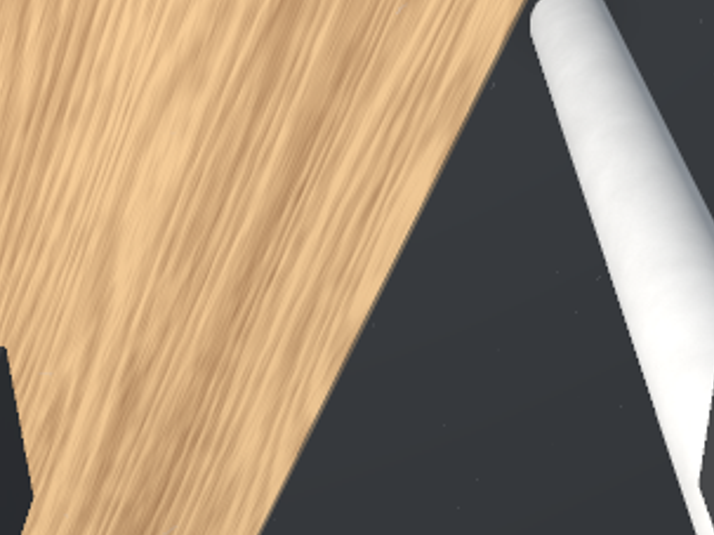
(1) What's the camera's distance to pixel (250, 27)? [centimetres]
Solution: approximately 40.2 centimetres
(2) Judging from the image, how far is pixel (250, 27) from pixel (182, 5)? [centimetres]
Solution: approximately 2.3 centimetres
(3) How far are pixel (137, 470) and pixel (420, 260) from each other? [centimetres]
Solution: approximately 104.7 centimetres
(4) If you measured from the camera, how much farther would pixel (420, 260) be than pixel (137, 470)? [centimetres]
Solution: approximately 102.9 centimetres
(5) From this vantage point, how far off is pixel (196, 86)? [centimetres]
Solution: approximately 41.4 centimetres
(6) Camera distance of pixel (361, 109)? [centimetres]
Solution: approximately 41.8 centimetres
